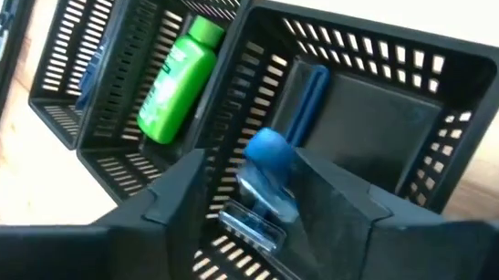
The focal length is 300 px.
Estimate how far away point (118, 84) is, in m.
0.238
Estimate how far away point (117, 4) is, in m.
0.317
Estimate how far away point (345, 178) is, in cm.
7.9
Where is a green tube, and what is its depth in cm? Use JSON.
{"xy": [192, 59], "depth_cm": 21.2}
